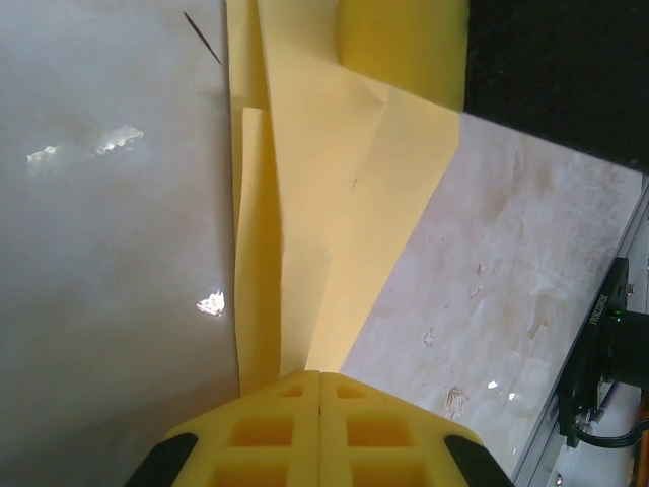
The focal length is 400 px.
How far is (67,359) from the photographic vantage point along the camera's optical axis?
0.064 m

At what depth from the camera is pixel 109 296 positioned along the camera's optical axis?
68 millimetres

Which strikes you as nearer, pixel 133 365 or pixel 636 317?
pixel 133 365

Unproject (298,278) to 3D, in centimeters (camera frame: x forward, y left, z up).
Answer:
(9.3, 0.5, -0.7)

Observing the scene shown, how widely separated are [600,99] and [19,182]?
0.076 meters

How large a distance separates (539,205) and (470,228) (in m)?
0.086

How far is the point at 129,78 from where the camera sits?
0.066 m

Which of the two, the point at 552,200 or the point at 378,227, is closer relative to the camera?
the point at 378,227

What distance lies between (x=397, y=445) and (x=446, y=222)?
0.093 metres

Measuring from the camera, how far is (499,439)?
21.4 centimetres

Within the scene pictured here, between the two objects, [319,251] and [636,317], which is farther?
[636,317]

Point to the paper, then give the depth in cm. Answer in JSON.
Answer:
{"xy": [335, 203], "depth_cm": 9.9}

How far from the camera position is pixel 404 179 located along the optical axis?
0.121 meters

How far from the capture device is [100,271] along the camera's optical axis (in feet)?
0.218

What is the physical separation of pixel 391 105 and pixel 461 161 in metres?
0.053

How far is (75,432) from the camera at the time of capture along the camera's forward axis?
66 millimetres

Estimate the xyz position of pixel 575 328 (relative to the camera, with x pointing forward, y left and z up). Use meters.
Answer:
(0.310, -0.202, -0.064)

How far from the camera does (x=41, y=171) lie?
59 mm
